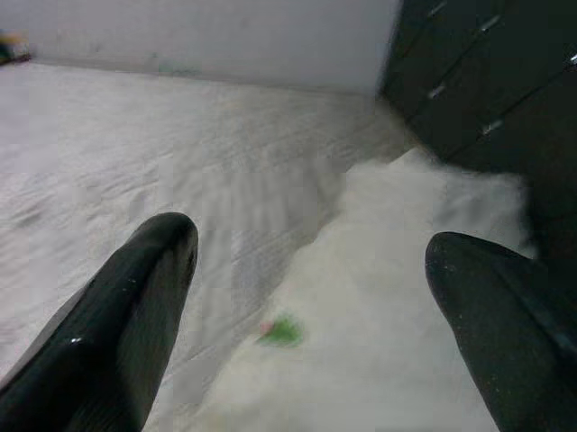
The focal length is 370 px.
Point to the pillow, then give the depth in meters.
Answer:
[379,298], 0.382 meters

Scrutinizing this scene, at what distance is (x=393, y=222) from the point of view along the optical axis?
1.588 ft

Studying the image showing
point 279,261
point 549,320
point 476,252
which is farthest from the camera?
point 279,261

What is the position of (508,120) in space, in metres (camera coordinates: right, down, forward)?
(0.438, -0.189, 0.726)

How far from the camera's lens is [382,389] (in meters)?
0.313

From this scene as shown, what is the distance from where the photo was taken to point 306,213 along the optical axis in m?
0.747

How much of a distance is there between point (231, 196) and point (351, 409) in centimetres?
53.0

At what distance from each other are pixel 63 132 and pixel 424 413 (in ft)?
3.170

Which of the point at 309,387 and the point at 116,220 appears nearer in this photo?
the point at 309,387

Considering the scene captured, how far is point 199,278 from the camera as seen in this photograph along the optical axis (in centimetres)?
57.2

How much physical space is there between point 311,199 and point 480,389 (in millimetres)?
717

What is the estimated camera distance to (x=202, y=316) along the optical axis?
1.697ft

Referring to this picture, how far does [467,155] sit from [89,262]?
2.651 feet

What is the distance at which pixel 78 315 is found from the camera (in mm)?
60

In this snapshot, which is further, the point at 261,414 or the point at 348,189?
the point at 348,189

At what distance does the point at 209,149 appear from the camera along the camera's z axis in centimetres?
91.6

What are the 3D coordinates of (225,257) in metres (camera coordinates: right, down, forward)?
(-0.106, 0.073, 0.616)

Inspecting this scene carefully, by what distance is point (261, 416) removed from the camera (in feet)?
1.077
